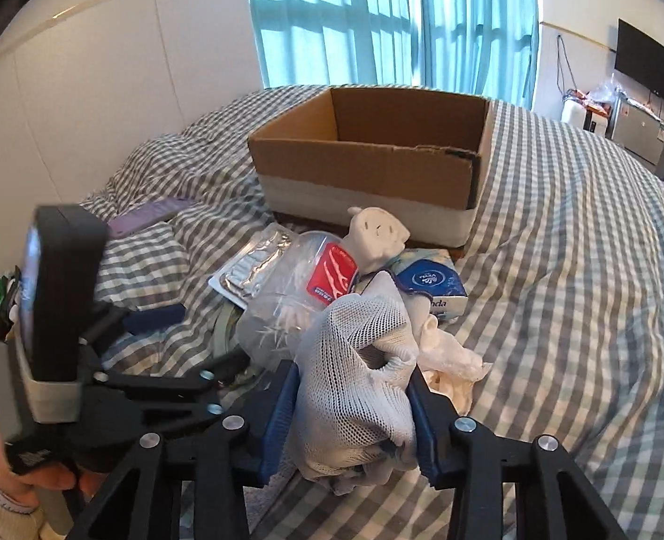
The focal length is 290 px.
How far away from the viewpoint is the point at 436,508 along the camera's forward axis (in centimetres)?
10.9

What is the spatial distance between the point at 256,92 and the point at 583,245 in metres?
0.952

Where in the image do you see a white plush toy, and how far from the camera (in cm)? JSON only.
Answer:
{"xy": [378, 241], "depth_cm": 21.1}

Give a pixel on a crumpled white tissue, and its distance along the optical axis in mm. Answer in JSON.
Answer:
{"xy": [453, 368], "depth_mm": 143}

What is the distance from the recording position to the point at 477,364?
14.5cm

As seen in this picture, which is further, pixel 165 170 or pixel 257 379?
pixel 165 170

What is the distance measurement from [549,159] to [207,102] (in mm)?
860

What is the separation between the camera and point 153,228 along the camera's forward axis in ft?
1.057

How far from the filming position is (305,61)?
40.39 inches

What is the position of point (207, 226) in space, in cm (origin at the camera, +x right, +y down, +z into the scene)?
(-15.2, -5.5, 33.0)

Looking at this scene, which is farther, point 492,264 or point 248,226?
point 248,226

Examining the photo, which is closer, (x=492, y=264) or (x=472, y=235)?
(x=492, y=264)

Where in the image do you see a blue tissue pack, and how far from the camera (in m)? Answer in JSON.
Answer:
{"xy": [434, 283], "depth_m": 0.199}

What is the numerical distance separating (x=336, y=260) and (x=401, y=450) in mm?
128

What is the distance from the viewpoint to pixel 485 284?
8.81 inches

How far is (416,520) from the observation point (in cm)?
10.6

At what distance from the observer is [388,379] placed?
0.093 m

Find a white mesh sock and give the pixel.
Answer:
(364, 382)

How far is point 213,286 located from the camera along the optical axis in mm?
241

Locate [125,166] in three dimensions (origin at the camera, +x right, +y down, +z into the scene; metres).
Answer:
(-0.468, -0.243, 0.503)

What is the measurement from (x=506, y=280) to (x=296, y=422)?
0.706 feet
